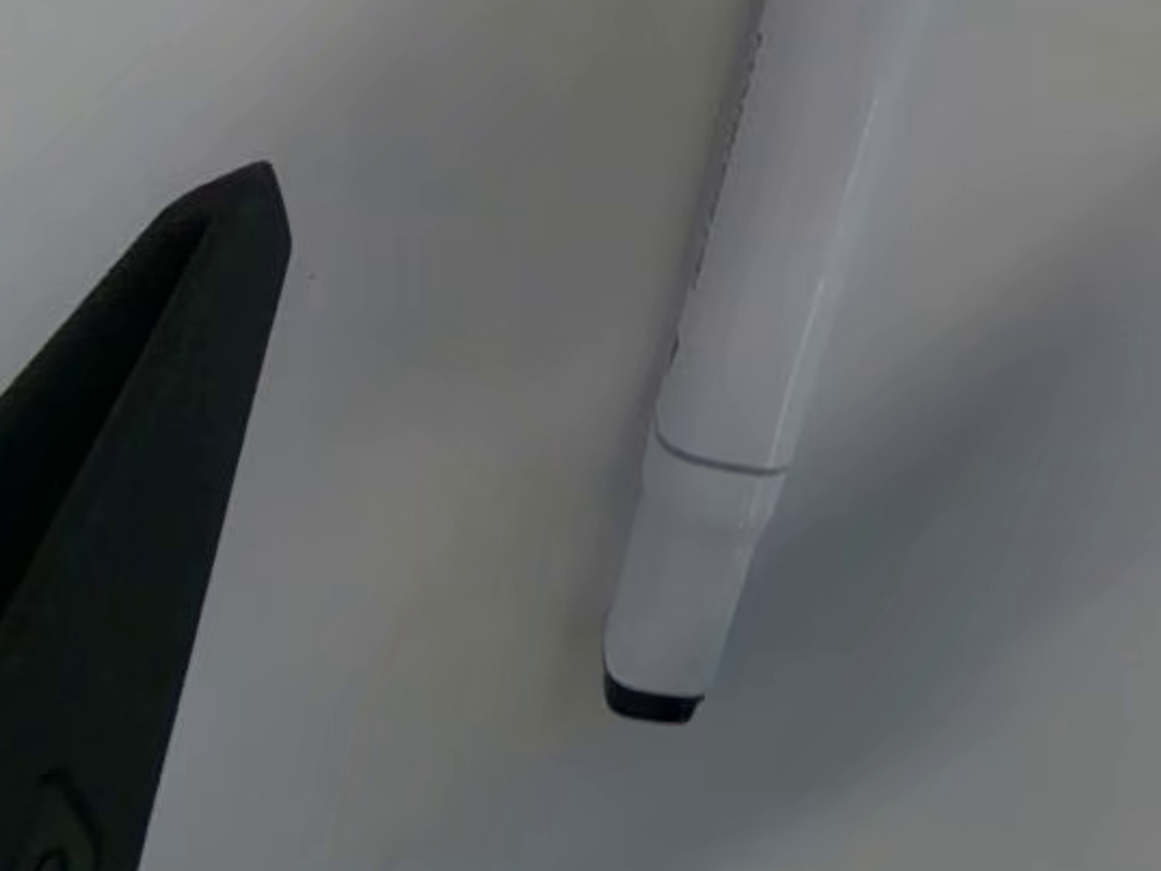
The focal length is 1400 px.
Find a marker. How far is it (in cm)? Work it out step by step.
Location: (811, 106)
Edge pixels: (744, 72), (899, 112)
Size in pixels = √((899 − 744)² + (112 − 72)²) = 160 px
Physical size ≈ 1.7 cm
Distance from the camera = focal length × physical size ÷ size in pixels = 1400 × 1.7 ÷ 160 = 14.9 cm
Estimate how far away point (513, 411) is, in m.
0.169
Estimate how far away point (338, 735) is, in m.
0.182
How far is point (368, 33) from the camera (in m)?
0.154
